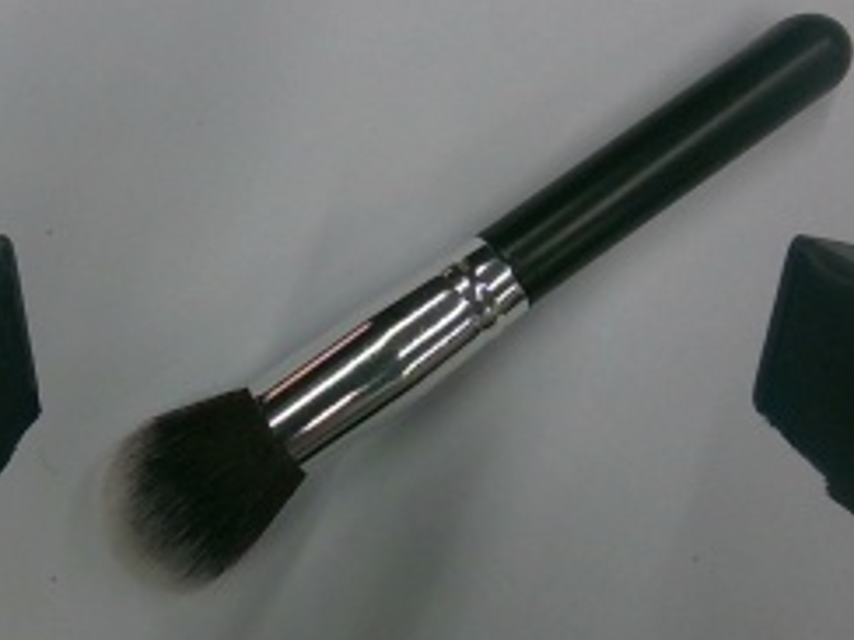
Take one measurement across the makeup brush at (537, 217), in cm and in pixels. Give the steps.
True size ≈ 15.2 cm
Endpoints: (135, 537), (787, 19)
Size in the image = √((787 - 135)² + (537 - 19)²) = 833 px
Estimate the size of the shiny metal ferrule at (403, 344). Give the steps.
True size ≈ 5.1 cm
Endpoints: (273, 430), (513, 273)
Size in the image = √((513 - 273)² + (430 - 273)²) = 287 px
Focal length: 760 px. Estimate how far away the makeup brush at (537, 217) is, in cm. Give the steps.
Depth = focal length × true size / size in the image = 760 × 15.2 / 833 = 13.9 cm
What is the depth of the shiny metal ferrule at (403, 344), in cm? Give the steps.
Depth = focal length × true size / size in the image = 760 × 5.1 / 287 = 13.5 cm
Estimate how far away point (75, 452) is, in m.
0.152
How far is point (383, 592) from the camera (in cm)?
15.0
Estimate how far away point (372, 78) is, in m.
0.155
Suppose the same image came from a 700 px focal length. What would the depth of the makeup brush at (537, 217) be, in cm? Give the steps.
Depth = focal length × true size / size in the image = 700 × 15.2 / 833 = 12.8 cm
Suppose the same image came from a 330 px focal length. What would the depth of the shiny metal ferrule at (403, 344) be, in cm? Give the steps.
Depth = focal length × true size / size in the image = 330 × 5.1 / 287 = 5.9 cm
